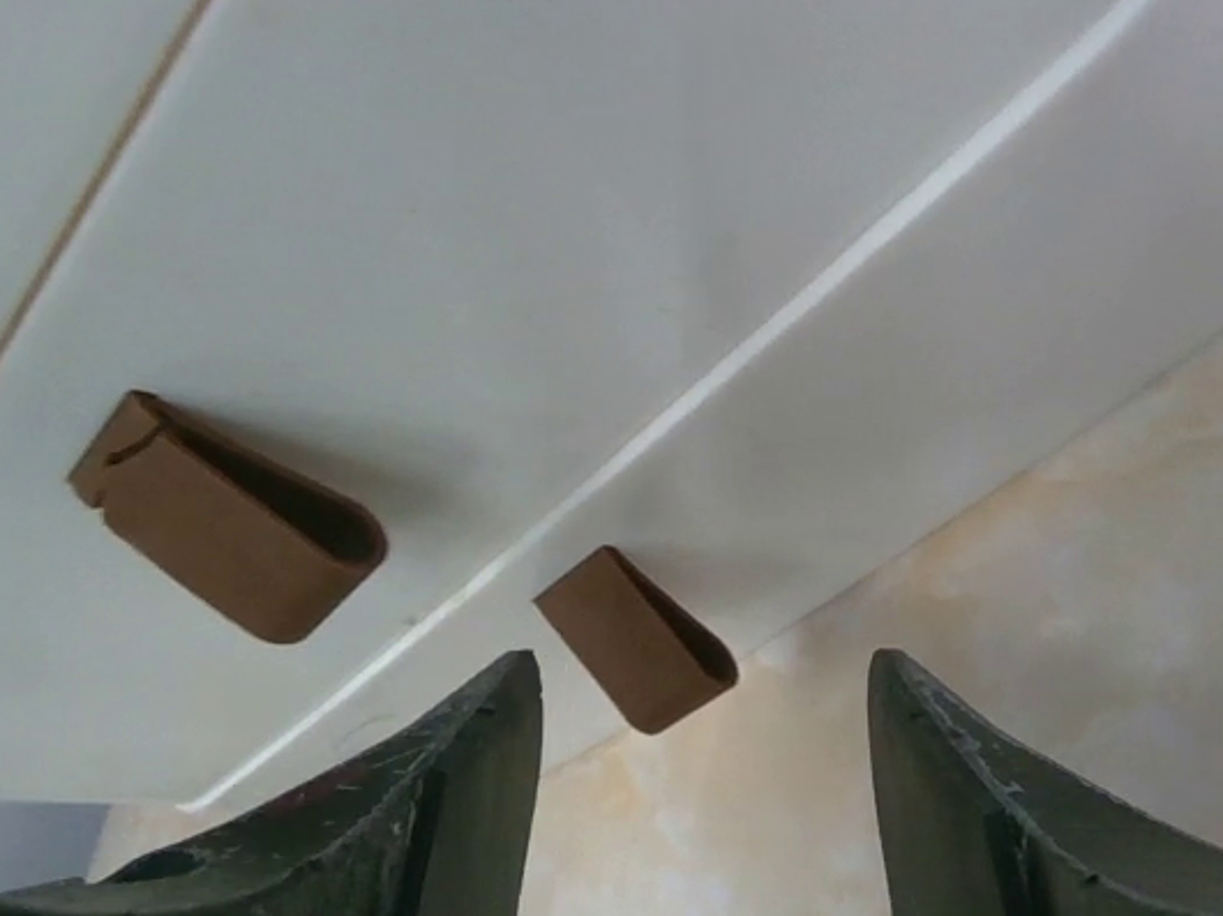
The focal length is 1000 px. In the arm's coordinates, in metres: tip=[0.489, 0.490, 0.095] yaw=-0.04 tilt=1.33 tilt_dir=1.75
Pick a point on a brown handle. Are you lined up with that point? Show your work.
Brown handle: at (259, 538)
Spot straight below the gripper: (919, 729)
Offset right in the picture ≈ -0.023 m
Offset up in the picture ≈ 0.009 m
Picture right, in the arm's axes = (cos(yaw), sin(yaw)) = (cos(-0.04), sin(-0.04)) = (0.999, -0.040)
Picture up, in the arm's axes = (-sin(yaw), cos(yaw)) = (0.040, 0.999)
Move = offset right · picture right + offset up · picture up = -0.023 · (0.999, -0.040) + 0.009 · (0.040, 0.999) = (-0.023, 0.010) m
Target = tip + move = (0.489, 0.490) + (-0.023, 0.010) = (0.466, 0.500) m
Distance to move = √((-0.023)² + 0.010²) = 0.025 m
Lined up (within 0.02 m)? 0.025 ≥ 0.02, so no
